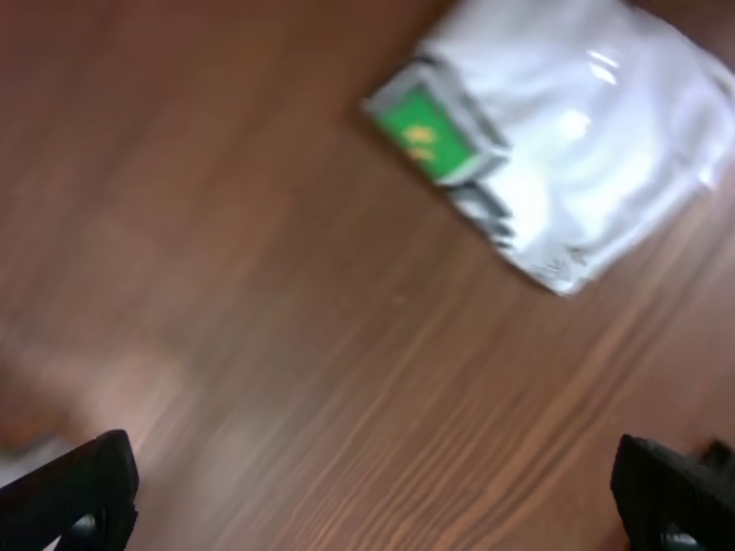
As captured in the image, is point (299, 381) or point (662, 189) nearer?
point (662, 189)

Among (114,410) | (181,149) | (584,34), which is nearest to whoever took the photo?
(584,34)

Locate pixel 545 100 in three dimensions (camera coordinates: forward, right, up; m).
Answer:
(0.269, 0.098, 0.097)

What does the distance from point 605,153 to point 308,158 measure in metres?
0.177

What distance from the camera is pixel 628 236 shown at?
0.975 ft

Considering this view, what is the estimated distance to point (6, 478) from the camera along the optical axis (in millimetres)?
356

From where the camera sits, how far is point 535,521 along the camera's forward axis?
0.362 m

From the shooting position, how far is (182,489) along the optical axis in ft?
1.176

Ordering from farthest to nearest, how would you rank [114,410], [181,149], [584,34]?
[114,410]
[181,149]
[584,34]

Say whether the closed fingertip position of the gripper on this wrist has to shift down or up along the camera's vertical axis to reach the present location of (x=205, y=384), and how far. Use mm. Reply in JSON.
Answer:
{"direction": "down", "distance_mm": 40}

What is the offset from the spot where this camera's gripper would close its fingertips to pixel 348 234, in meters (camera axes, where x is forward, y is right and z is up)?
(0.228, -0.016, 0.061)

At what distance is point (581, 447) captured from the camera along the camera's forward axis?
1.152 ft

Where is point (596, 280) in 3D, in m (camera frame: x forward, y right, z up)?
(0.328, 0.154, -0.004)

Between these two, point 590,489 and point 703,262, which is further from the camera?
point 590,489

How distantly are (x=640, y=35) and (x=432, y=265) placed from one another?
17.8 centimetres

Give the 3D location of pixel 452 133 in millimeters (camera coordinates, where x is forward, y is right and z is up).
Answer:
(276, 48, 79)

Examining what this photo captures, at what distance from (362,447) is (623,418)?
0.616ft

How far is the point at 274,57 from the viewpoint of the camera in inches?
11.94

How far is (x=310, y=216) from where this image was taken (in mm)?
321

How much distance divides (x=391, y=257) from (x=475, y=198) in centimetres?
6.8

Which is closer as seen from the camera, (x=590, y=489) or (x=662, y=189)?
(x=662, y=189)

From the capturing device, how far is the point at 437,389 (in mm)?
343

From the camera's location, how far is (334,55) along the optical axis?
0.993ft

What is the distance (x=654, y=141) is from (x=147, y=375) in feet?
1.159

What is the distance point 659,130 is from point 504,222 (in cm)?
10.2

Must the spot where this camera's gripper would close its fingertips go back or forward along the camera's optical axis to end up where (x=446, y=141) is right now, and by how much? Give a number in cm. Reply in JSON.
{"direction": "forward", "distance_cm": 18.4}

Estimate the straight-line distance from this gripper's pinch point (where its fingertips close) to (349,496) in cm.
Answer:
29.2
